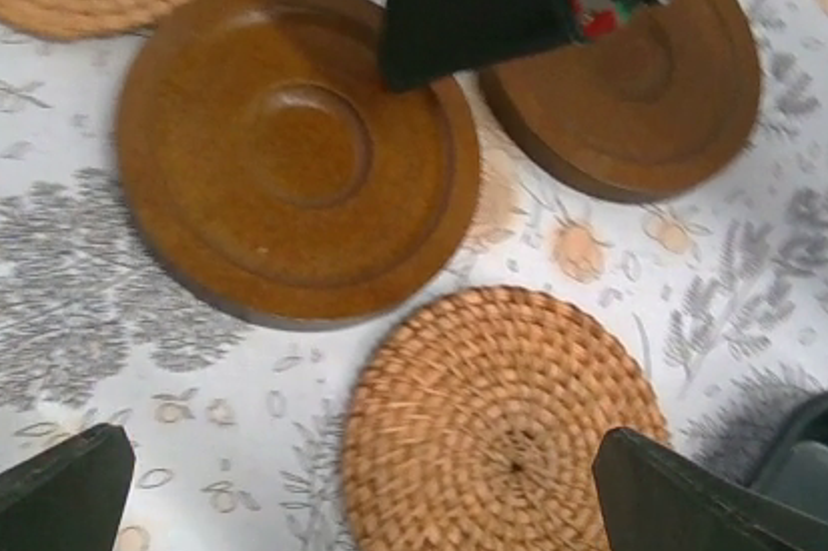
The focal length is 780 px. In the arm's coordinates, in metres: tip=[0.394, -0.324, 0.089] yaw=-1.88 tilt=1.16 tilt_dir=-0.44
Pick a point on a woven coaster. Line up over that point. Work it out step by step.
Woven coaster: at (508, 463)
Where the gripper would land: (291, 477)
Offset right in the image ≈ 0.065 m
Offset up in the image ≈ 0.005 m
Image right, in the arm's axes = (cos(yaw), sin(yaw)) = (cos(-1.88), sin(-1.88)) = (-0.304, -0.953)
Image up, in the arm's axes = (-sin(yaw), cos(yaw)) = (0.953, -0.304)
Move = offset right * image right + offset up * image up = 0.065 * (-0.304, -0.953) + 0.005 * (0.953, -0.304) = (-0.015, -0.063) m
Target = tip + move = (0.394, -0.324) + (-0.015, -0.063) = (0.379, -0.387) m
Length of the move = sqrt((-0.015)^2 + (-0.063)^2) = 0.065 m
Lined up before moving (within 0.02 m)? 0.065 >= 0.02, so no
